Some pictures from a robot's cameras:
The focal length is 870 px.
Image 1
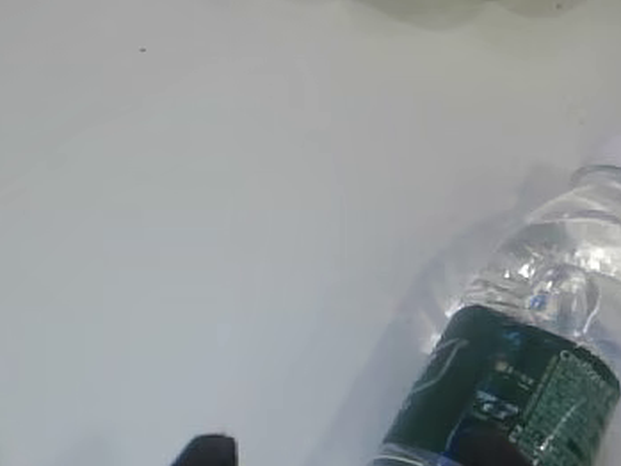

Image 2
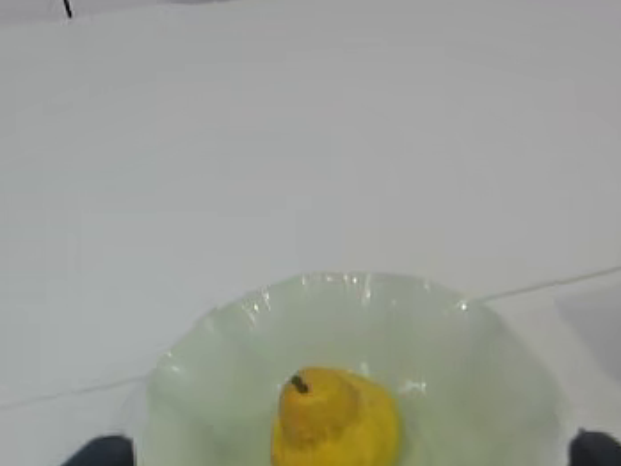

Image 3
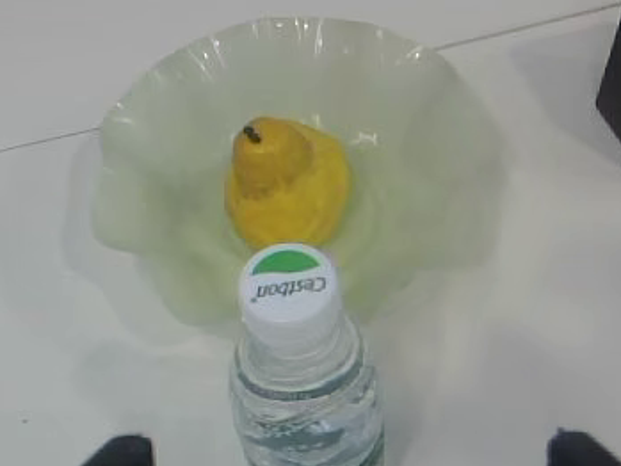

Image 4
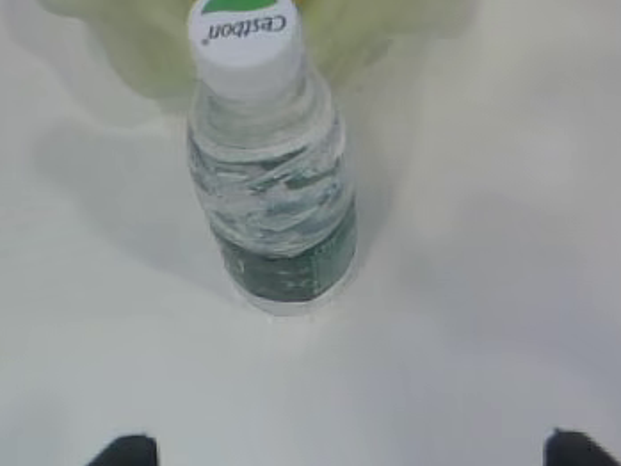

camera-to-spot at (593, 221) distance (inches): 16.0
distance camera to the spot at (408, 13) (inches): 16.7
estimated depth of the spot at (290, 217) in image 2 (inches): 26.8
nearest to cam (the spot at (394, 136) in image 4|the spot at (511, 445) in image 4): spot at (511, 445) in image 4
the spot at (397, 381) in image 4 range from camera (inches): 15.0
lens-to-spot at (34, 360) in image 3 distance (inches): 18.3
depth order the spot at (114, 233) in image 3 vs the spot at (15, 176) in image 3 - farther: spot at (15, 176) in image 3
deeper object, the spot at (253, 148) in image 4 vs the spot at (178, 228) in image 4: spot at (178, 228) in image 4
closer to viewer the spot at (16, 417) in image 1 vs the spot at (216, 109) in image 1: spot at (16, 417) in image 1
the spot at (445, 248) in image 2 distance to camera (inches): 24.9
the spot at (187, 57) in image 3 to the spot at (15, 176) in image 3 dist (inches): 5.2
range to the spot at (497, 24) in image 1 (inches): 16.1
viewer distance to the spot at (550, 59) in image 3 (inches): 22.5
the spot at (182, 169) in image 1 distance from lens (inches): 14.7
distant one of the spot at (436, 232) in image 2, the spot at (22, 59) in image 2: spot at (22, 59) in image 2
